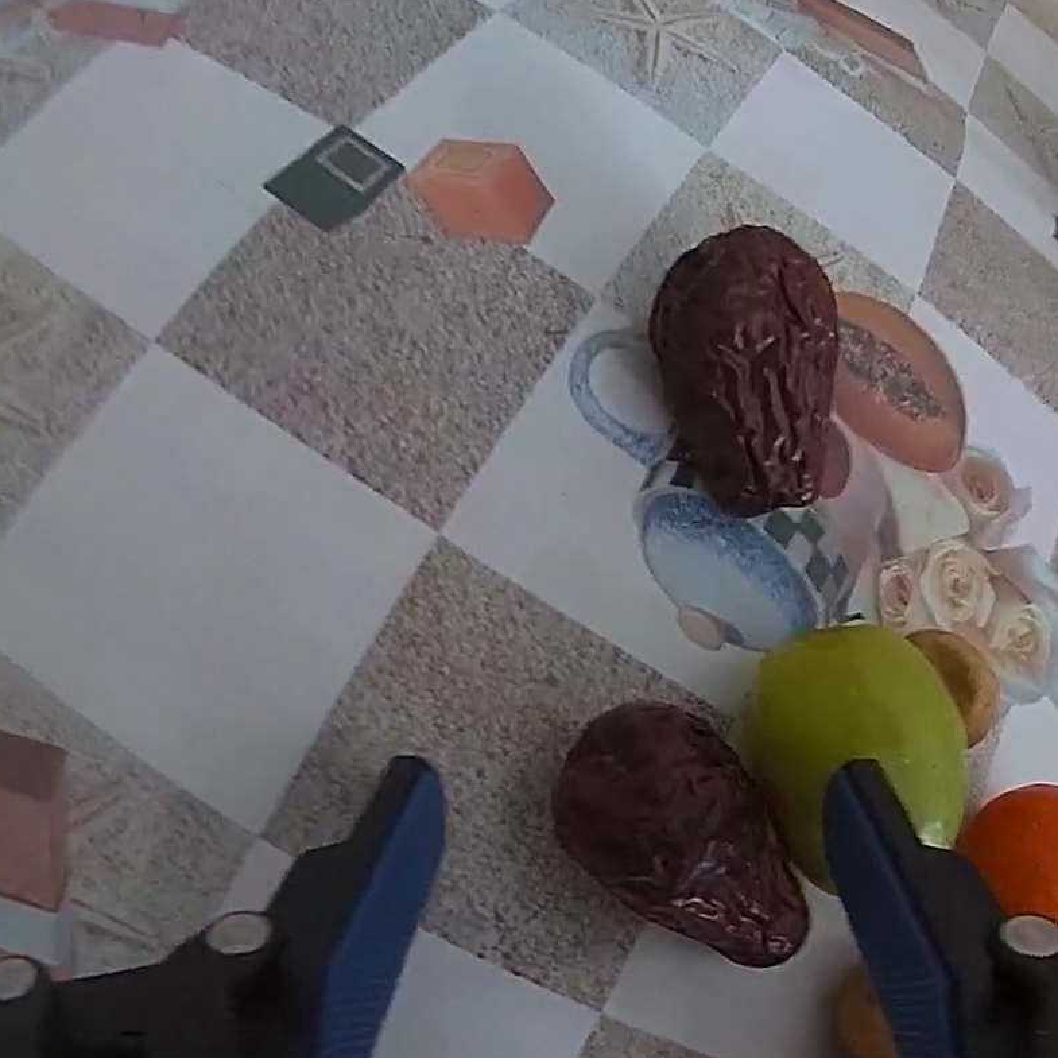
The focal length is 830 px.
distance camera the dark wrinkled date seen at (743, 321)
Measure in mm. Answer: Around 145 millimetres.
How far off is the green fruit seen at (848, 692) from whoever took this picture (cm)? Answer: Around 12.8 centimetres.
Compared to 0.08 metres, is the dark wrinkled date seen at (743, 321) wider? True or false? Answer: False.
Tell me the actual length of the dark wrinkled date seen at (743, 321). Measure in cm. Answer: Around 5.3 centimetres.
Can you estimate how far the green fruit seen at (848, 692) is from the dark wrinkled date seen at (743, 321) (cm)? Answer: Around 6.8 centimetres.
